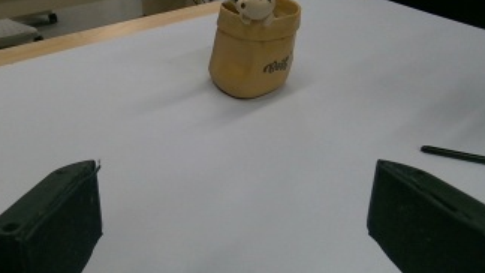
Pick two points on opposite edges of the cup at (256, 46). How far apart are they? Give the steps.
Physical size ≈ 7.5 cm
Edge pixels: (216, 39), (293, 53)
Size in pixels = sqrt((293 - 216)^2 + (53 - 39)^2) = 78 px
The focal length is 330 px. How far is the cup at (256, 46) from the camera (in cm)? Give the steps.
Distance = focal length * physical size / size in pixels = 330 * 7.5 / 78 = 31.7 cm
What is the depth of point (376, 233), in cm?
9.2
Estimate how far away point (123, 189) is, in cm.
23.5
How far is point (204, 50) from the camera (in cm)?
40.6
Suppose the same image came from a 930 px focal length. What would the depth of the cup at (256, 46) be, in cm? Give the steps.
Distance = focal length * physical size / size in pixels = 930 * 7.5 / 78 = 89.4 cm
